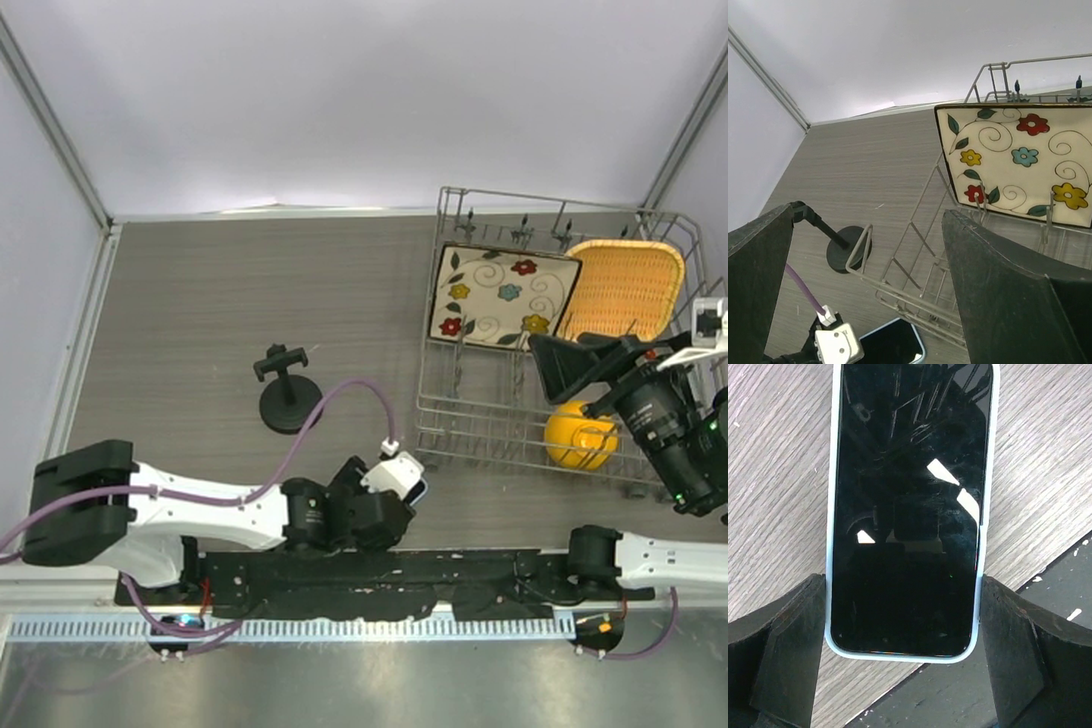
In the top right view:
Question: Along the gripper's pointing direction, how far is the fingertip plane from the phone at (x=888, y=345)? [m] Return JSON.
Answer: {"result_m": 0.027}

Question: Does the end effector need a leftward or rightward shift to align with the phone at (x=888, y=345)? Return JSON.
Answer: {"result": "right"}

